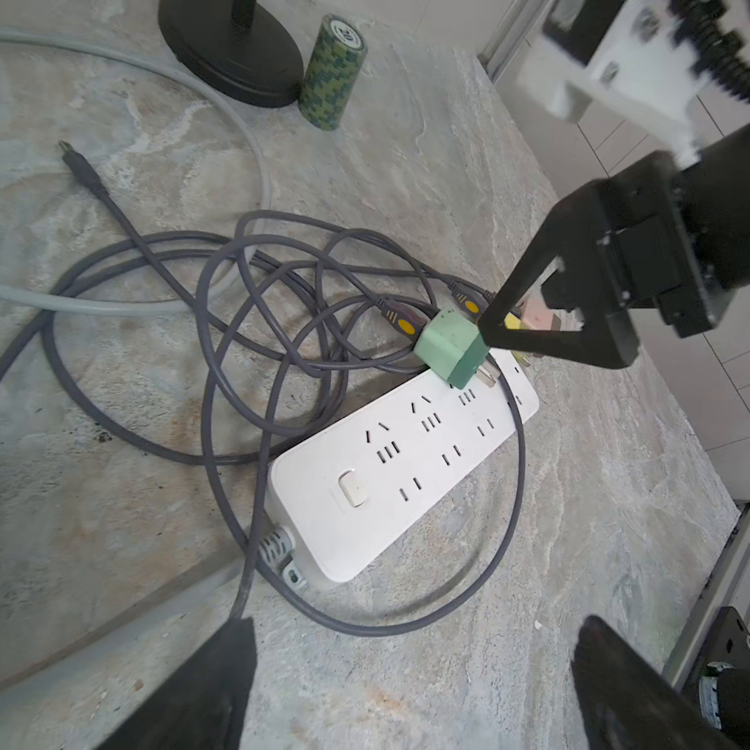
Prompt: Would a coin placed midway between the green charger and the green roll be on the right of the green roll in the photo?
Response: yes

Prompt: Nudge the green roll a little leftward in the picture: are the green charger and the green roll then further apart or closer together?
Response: further apart

